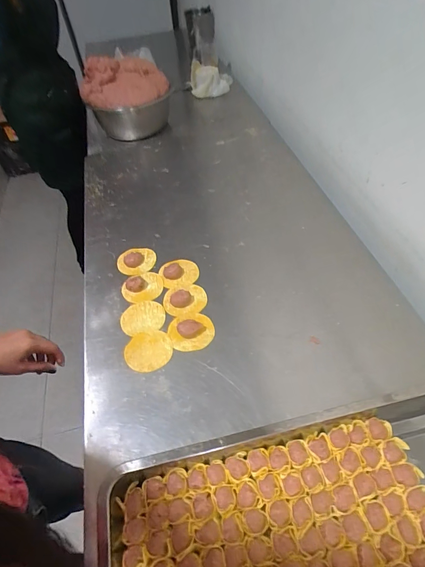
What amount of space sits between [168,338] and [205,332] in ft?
0.227

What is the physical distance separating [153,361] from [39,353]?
190 mm

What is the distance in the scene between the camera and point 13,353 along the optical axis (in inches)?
20.82

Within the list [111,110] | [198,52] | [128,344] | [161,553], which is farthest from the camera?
[198,52]

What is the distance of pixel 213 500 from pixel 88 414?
236 millimetres

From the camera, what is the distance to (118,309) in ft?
2.206

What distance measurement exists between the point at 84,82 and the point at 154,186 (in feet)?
1.451

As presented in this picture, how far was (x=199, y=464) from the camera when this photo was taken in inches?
18.12

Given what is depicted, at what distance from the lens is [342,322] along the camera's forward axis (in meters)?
0.616

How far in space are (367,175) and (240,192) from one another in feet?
0.983

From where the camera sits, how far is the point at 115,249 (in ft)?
2.527

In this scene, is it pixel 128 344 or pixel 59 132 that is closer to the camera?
pixel 128 344

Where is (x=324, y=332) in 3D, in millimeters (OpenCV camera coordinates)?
(200, 88, 606)

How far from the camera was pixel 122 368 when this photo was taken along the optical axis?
0.597 metres

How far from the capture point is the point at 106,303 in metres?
0.683

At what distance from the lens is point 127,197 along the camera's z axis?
91.3 centimetres

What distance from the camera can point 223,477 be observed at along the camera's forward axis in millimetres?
449

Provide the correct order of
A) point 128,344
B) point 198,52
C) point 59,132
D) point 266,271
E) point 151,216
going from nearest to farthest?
1. point 128,344
2. point 266,271
3. point 151,216
4. point 59,132
5. point 198,52

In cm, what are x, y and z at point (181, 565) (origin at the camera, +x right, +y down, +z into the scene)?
(-3.6, 32.5, 39.1)

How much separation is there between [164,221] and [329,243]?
40.0cm

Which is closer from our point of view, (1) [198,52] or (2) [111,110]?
(2) [111,110]

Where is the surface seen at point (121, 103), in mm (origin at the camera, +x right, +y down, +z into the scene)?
(-281, -554, 1045)
